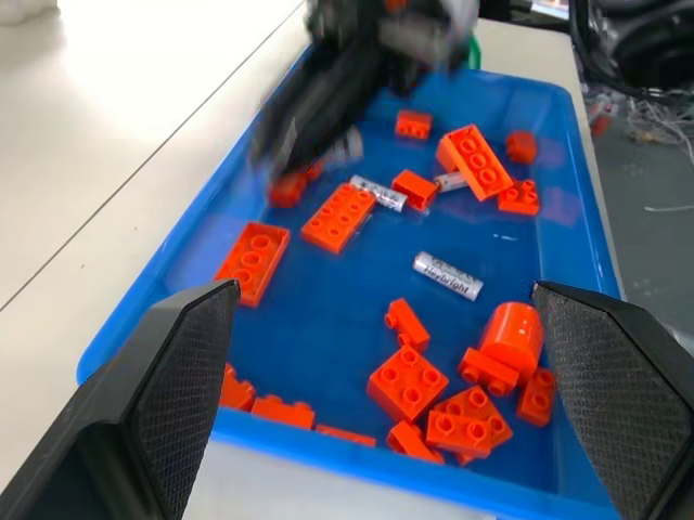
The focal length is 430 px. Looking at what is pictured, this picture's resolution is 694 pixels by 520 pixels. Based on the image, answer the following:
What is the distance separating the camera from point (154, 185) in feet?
1.091

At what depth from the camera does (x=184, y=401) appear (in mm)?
70

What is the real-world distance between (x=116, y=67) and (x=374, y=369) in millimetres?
432

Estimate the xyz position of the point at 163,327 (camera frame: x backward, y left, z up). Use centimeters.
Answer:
(-7.0, 3.0, -1.1)

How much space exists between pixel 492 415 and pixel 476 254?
11.7cm

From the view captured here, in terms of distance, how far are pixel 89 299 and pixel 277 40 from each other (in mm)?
408

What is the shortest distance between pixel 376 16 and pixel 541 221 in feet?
0.608

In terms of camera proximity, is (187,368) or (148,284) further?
(148,284)

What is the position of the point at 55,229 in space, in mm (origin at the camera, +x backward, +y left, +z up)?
(-294, 203, 23)

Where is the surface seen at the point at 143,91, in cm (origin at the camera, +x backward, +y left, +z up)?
(-42.3, 20.4, 17.1)

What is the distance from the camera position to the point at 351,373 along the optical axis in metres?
0.236

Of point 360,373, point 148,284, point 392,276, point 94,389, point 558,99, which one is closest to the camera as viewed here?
point 94,389

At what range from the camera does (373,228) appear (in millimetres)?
306

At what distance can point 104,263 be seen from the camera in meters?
0.279

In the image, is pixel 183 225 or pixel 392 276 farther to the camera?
pixel 392 276

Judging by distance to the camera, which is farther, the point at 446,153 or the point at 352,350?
the point at 446,153

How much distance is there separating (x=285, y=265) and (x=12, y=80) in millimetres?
370

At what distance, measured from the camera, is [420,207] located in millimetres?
319

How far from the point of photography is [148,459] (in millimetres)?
59

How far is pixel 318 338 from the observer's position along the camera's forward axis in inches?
9.75

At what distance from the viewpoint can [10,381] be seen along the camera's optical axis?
0.221 m

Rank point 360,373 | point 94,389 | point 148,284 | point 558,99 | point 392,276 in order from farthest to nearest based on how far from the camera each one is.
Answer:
point 558,99
point 392,276
point 360,373
point 148,284
point 94,389

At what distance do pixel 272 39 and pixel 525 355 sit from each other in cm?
48.7
